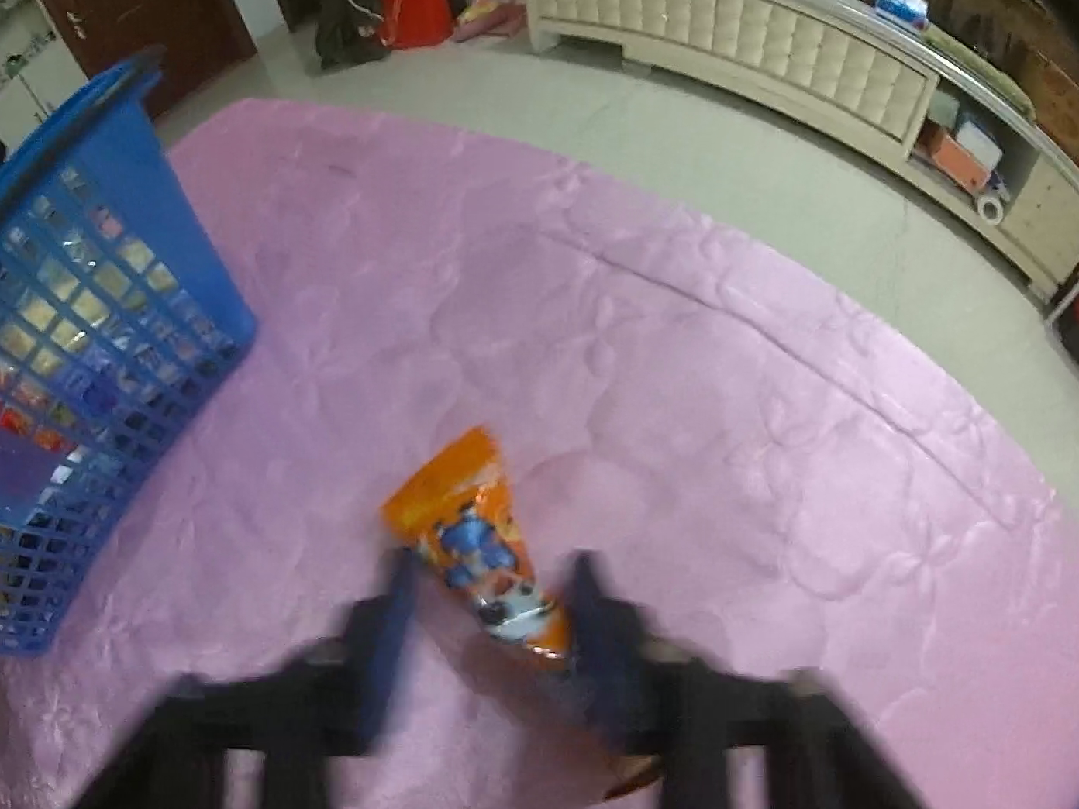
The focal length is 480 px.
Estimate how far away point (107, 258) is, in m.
0.098
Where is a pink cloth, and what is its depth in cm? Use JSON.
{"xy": [776, 474], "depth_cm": 12.6}
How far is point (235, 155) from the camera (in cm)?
26.6
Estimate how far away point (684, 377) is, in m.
0.144
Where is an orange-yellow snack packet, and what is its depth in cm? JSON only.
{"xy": [453, 513], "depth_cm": 10.9}
